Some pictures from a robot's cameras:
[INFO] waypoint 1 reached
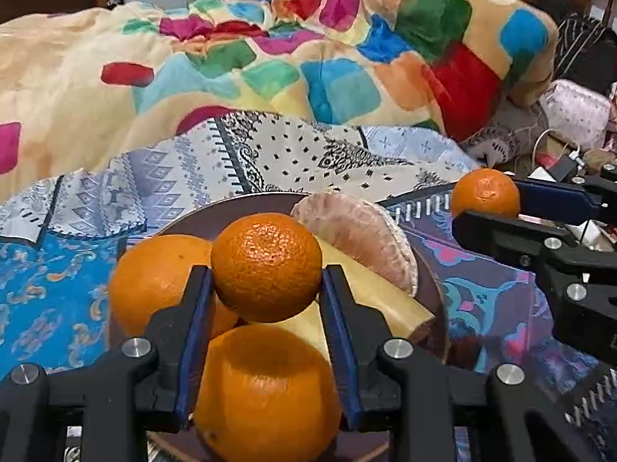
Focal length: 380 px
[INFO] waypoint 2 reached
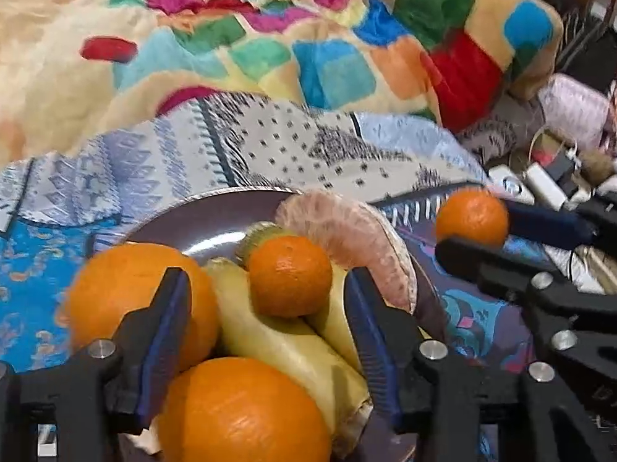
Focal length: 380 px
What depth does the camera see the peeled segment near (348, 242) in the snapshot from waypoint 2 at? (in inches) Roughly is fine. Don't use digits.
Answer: eight inches
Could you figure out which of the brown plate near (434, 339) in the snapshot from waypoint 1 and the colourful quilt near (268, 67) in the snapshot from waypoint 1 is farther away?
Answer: the colourful quilt
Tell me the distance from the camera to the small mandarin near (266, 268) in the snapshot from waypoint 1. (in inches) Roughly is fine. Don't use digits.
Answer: four inches
